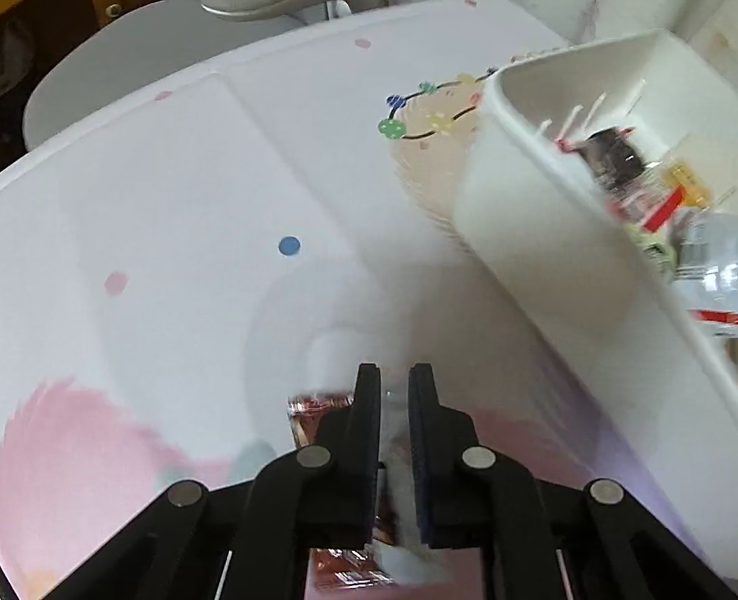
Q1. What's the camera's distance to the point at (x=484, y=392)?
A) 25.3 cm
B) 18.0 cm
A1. B

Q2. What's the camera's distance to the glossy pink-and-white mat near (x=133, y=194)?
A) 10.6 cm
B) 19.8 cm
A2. B

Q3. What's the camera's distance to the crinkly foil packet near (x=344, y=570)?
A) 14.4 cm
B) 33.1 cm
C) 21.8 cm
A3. A

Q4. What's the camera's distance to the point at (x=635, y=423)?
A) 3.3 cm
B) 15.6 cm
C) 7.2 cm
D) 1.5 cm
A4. B

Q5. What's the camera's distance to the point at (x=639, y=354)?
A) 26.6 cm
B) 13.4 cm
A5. B

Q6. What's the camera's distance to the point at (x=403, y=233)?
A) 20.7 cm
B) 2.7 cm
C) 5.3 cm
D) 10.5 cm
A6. A

